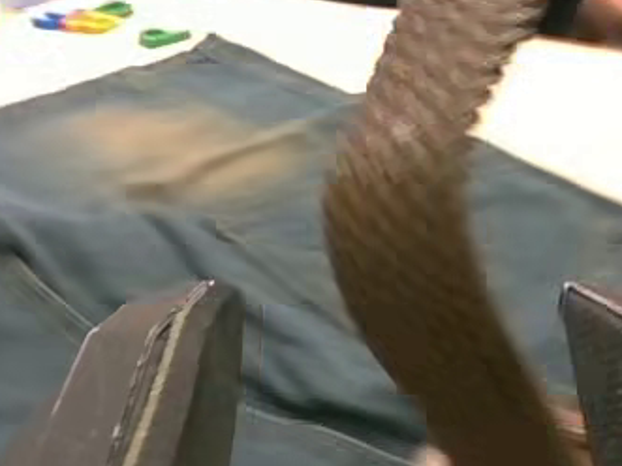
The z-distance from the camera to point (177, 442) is 0.06 metres.
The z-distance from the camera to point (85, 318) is 0.30 metres.
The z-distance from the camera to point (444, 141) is 0.12 metres.
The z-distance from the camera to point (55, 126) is 0.48 metres.
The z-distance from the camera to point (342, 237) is 0.13 metres.
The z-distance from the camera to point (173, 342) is 0.07 metres.
